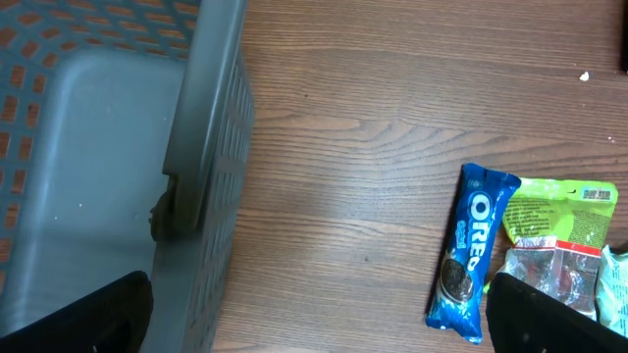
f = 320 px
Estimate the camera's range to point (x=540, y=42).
403 millimetres
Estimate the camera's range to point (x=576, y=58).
404 millimetres
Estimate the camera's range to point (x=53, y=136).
373 millimetres
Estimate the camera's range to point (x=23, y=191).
355 millimetres
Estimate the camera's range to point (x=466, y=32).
400 millimetres
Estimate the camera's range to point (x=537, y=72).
402 millimetres
